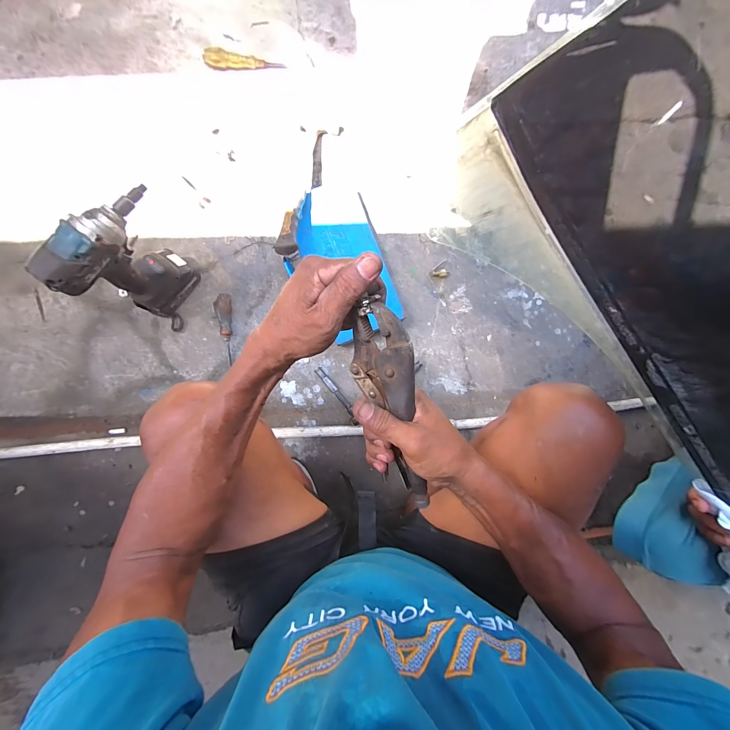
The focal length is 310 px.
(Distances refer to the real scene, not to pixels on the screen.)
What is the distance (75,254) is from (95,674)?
1.434 ft

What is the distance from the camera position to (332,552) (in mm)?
414

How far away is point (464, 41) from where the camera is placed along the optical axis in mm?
673

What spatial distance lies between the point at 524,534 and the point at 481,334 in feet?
1.498

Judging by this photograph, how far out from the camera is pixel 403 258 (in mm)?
662

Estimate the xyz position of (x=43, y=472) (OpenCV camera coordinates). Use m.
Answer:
(-0.643, 0.216, 0.618)

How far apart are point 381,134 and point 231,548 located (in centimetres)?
77.9

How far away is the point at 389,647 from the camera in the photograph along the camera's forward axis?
233 mm

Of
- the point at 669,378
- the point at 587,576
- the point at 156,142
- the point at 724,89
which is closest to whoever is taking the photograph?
the point at 587,576

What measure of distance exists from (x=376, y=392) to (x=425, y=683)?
0.209m

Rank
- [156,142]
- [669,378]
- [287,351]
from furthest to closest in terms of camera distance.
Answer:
[156,142]
[669,378]
[287,351]

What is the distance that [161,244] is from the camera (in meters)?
0.636

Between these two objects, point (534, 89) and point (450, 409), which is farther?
point (450, 409)

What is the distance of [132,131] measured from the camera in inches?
23.94

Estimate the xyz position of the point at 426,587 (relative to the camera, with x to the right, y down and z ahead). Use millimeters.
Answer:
(59, 215, 298)

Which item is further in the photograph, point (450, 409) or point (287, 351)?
point (450, 409)

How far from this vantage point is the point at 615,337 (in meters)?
0.381

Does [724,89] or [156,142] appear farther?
[724,89]

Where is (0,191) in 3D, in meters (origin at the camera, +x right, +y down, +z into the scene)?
(-0.792, -0.377, 0.670)

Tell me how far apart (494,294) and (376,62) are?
55.9 cm

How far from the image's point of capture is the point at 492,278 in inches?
26.80

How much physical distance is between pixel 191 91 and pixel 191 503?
782mm

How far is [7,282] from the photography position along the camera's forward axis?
1.954 feet
